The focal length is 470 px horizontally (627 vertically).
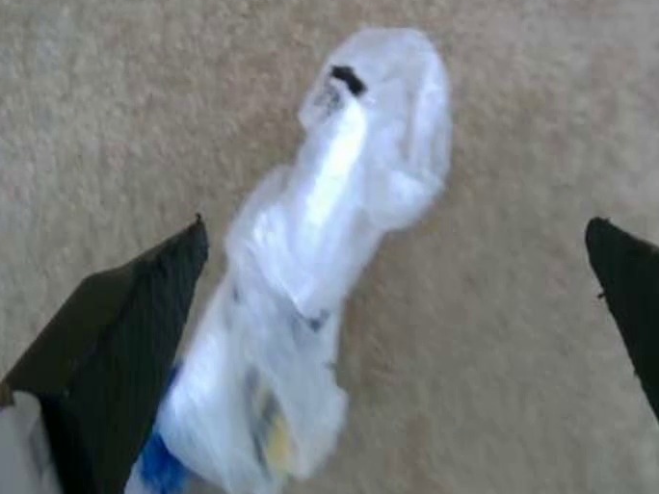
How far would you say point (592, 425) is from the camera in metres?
0.197

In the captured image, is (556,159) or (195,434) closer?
(195,434)

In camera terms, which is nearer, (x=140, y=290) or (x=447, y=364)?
(x=140, y=290)

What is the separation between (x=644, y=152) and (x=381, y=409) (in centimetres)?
15.5

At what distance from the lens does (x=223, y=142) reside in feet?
0.751

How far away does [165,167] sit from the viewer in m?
0.229

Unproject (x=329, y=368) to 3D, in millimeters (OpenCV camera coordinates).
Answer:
(1, 34, 173)

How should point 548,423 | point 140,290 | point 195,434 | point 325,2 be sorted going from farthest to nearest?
point 325,2
point 548,423
point 195,434
point 140,290

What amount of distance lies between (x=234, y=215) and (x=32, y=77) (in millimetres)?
118

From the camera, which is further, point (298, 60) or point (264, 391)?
point (298, 60)

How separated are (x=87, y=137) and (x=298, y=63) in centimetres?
10.6

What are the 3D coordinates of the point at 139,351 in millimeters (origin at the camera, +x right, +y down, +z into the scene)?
(-36, 15, 93)

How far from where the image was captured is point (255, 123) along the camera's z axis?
22.9 centimetres

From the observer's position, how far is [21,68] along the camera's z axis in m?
0.243

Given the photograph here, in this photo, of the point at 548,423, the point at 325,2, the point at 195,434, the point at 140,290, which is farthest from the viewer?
the point at 325,2

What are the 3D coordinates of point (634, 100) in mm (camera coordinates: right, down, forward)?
(149, -54, 216)

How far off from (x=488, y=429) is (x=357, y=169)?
0.356 ft

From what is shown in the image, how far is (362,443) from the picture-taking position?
20.4cm

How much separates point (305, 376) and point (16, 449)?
0.109 meters

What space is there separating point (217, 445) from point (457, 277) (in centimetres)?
11.6

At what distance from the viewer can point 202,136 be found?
0.754 ft

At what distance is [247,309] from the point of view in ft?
0.539

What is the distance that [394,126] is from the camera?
15.7 cm
